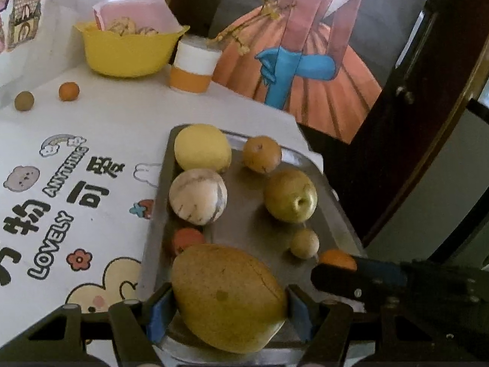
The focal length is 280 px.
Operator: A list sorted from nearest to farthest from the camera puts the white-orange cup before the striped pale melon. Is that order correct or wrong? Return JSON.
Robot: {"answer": "wrong"}
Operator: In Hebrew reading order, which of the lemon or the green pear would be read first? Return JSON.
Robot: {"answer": "the green pear"}
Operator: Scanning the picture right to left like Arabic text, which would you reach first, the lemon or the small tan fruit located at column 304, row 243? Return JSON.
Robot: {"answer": "the small tan fruit"}
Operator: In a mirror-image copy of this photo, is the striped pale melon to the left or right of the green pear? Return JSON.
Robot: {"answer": "right"}
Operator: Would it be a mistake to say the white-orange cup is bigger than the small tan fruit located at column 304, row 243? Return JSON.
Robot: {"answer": "no"}
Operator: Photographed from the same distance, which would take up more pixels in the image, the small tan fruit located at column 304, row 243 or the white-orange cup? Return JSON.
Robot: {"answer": "the white-orange cup"}
